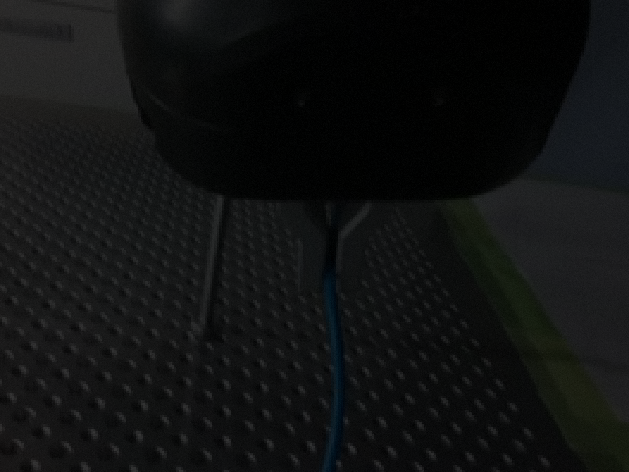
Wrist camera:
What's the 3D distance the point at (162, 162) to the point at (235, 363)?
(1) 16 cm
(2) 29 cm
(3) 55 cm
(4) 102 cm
2
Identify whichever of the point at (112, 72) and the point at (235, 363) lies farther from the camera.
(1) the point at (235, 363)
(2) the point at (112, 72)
2
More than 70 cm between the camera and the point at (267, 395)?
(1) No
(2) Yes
1
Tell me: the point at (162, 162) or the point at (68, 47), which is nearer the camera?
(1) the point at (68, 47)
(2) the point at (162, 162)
2
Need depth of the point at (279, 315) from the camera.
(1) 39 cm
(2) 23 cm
1
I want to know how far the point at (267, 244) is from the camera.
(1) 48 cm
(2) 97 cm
1
